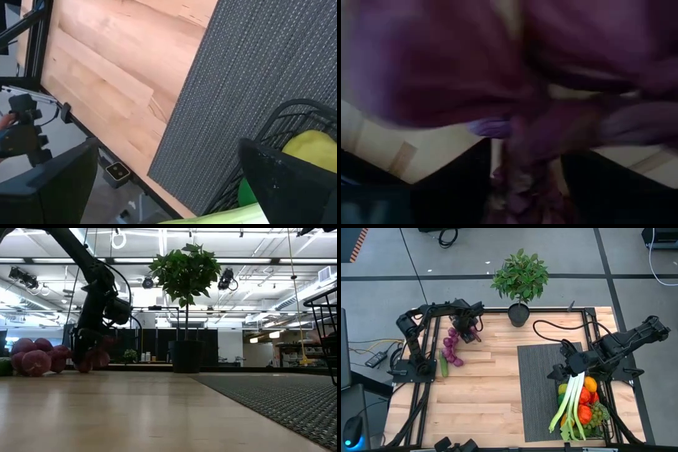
The approach-axis offset between the TCP and the basket at (298, 112) is 16.5 cm.
The left/right gap between the gripper fingers and the basket at (298, 112) measures 18.8 cm to the right.
In the wrist camera image, the vertical offset of the yellow fruit at (320, 147) from the gripper's pointing line is 6.1 cm down.
Along the tool axis, the yellow fruit at (320, 147) sits beyond the tool tip by 10.0 cm.
Measured against the claw, the yellow fruit at (320, 147) lies right.
